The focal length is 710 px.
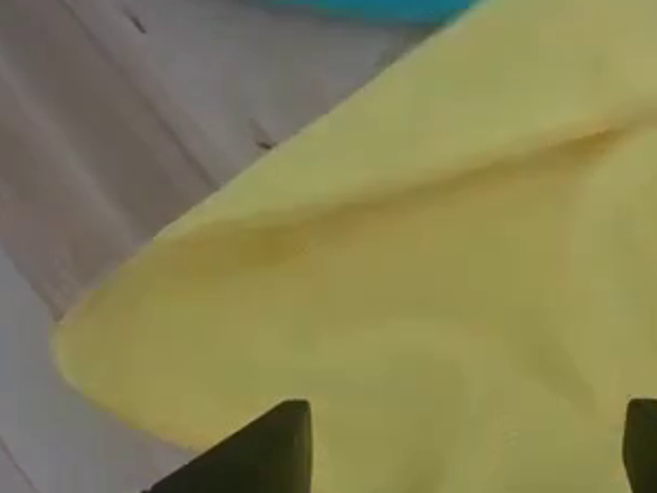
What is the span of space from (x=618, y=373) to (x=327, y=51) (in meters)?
0.152

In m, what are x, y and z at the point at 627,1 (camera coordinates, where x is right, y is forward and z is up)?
(0.099, 0.231, 0.081)

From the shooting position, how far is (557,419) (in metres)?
0.219

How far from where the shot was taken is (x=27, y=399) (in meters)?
0.271

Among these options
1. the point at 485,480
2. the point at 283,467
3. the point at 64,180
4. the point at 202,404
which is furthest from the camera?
the point at 64,180

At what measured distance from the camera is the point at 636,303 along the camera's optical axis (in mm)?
219

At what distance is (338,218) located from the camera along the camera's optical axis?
24.8 centimetres

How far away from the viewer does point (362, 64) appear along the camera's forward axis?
26.1cm

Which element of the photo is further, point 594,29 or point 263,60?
point 263,60

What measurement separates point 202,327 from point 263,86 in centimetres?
9.1

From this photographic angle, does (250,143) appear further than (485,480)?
Yes

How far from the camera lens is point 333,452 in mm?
234

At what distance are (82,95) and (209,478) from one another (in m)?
0.241

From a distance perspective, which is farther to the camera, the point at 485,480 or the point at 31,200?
the point at 31,200

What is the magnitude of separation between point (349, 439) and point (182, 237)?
9.0cm

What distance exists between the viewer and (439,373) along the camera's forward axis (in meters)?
0.231

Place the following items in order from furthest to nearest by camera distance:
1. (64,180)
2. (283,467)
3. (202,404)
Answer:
1. (64,180)
2. (202,404)
3. (283,467)

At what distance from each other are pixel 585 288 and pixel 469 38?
0.303ft

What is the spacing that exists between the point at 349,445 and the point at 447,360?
4.4 centimetres

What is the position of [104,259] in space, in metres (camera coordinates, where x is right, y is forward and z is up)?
(-0.082, 0.274, -0.005)

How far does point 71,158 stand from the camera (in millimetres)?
284

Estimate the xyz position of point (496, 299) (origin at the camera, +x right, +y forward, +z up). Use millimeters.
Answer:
(56, 231, -17)

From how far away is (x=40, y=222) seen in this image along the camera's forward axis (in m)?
0.283
